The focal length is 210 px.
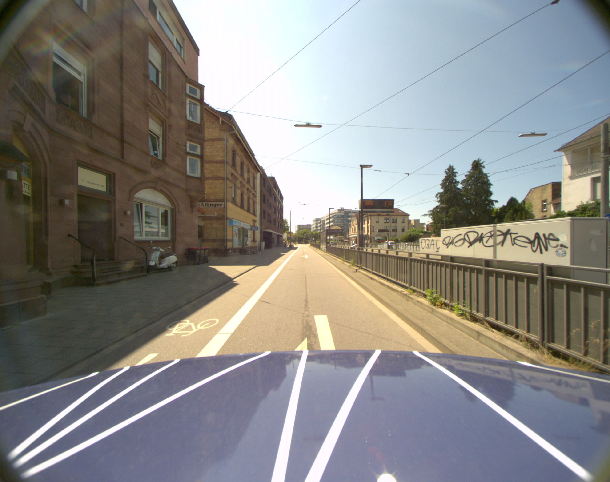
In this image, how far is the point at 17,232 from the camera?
390cm

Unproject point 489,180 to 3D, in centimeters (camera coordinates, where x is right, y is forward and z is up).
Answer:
(3321, 3875, 1136)

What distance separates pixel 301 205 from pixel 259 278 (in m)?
32.0

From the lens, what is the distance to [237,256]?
2220 cm

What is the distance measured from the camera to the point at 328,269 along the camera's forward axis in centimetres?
1189

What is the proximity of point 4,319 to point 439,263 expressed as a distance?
7.58m

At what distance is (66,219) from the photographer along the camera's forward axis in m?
6.44

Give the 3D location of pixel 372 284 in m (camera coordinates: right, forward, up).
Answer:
(2.20, 7.07, -1.35)

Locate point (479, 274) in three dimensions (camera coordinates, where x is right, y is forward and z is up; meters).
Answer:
(2.48, 3.08, -0.44)

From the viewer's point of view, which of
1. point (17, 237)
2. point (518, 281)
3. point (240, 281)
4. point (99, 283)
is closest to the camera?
point (518, 281)

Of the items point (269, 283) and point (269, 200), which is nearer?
point (269, 283)

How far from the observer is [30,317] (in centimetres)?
392

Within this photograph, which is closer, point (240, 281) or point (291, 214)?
point (240, 281)

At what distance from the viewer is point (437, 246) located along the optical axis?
4.16m

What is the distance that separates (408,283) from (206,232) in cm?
1939

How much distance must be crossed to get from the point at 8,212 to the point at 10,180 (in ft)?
1.88

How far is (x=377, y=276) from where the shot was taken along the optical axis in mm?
7227

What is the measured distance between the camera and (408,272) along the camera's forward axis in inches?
197

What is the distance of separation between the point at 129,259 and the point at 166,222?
11.2 feet

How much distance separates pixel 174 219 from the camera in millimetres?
11924

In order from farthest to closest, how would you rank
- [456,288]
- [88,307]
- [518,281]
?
1. [88,307]
2. [456,288]
3. [518,281]

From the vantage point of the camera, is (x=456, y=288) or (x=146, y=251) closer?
(x=456, y=288)

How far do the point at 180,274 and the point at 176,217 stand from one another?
3693 mm
